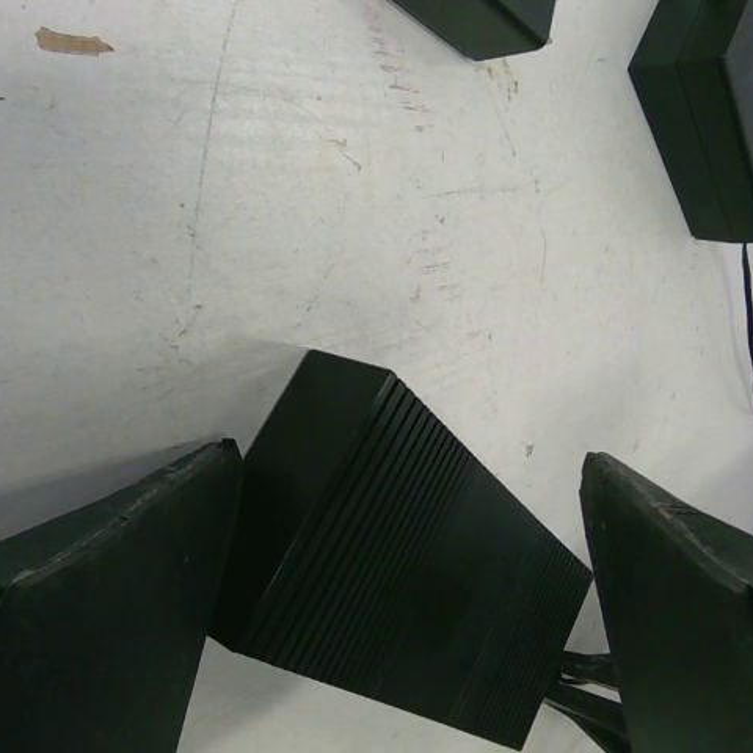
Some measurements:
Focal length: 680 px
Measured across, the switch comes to 6.5 centimetres.
